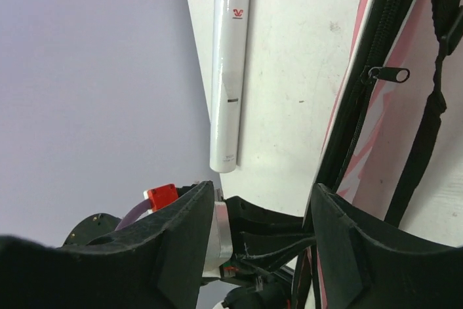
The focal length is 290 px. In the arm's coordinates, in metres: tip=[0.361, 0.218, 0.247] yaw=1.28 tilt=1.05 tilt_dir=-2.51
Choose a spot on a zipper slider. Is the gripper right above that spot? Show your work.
Zipper slider: pixel (378, 72)
Where the gripper would land: (332, 164)
Offset right in the image ≈ 0.021 m
Offset up in the image ≈ 0.058 m
Image right, in the arm's axes = (cos(yaw), sin(yaw)) = (cos(1.28), sin(1.28)) = (0.287, 0.958)
Image up, in the arm's axes = (-sin(yaw), cos(yaw)) = (-0.958, 0.287)
Move = offset right · image right + offset up · image up = 0.021 · (0.287, 0.958) + 0.058 · (-0.958, 0.287) = (-0.050, 0.037) m
Goal = tip + move = (0.361, 0.218) + (-0.050, 0.037) = (0.311, 0.255) m
Length of the move = √((-0.050)² + 0.037²) = 0.062 m
Lined up (within 0.02 m)? 0.062 ≥ 0.02, so no
